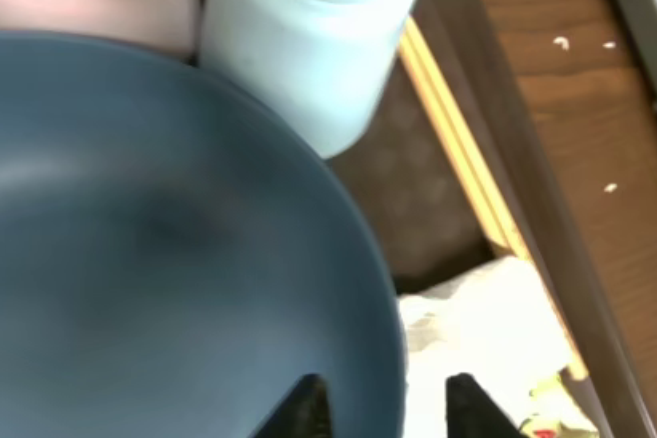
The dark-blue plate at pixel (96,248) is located 134 mm from the end effector's fingertips.
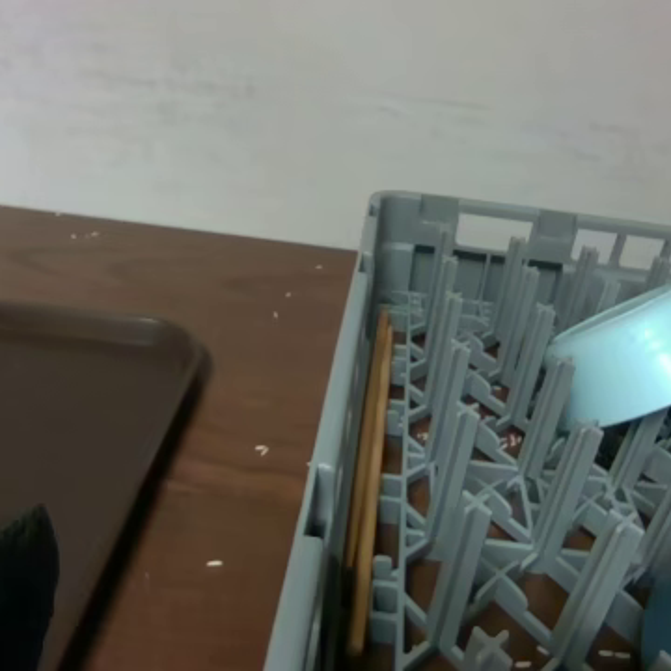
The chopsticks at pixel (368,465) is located 225 mm from the end effector's fingertips.
